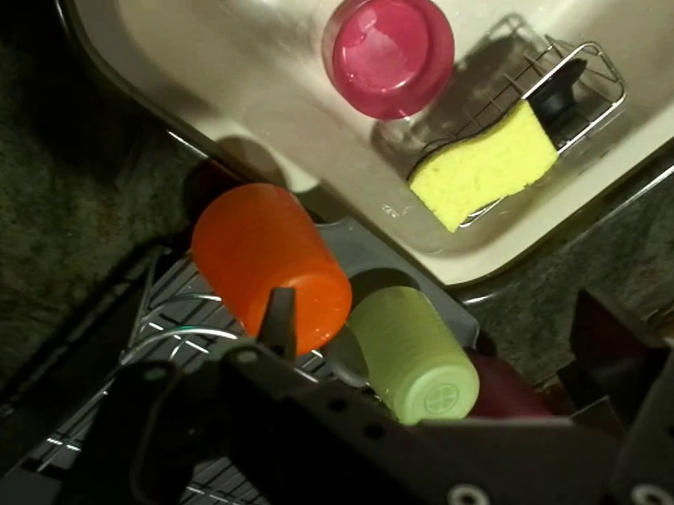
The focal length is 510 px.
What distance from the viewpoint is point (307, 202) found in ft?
1.347

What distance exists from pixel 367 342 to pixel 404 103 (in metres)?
0.300

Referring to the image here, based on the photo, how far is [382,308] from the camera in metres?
0.356

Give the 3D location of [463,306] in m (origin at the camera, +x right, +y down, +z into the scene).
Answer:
(0.114, 0.049, 0.466)

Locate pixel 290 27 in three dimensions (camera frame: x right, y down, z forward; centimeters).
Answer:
(-4.6, -22.0, 50.3)

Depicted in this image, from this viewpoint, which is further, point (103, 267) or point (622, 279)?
point (622, 279)

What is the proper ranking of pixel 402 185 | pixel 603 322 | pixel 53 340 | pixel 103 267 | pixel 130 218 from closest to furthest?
pixel 603 322 → pixel 130 218 → pixel 103 267 → pixel 53 340 → pixel 402 185

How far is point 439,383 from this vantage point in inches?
12.26

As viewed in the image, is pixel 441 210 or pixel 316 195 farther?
pixel 441 210

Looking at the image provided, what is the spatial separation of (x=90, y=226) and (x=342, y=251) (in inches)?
7.26

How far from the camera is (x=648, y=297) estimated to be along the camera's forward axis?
48.8 centimetres

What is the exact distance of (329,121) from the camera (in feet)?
1.755

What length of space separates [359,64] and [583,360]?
17.38 inches

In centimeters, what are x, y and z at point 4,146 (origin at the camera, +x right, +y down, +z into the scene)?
(-21.5, -6.9, 33.4)

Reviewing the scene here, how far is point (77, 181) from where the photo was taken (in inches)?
13.92

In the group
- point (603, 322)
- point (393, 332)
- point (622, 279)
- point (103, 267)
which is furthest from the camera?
point (622, 279)

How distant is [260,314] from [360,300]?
0.138m

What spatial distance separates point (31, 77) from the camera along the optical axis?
1.020 ft

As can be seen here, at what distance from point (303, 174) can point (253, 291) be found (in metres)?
0.180

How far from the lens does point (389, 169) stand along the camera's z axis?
0.554m

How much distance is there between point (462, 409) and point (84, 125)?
0.302m

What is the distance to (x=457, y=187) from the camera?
1.471ft

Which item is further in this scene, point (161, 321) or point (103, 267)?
point (103, 267)
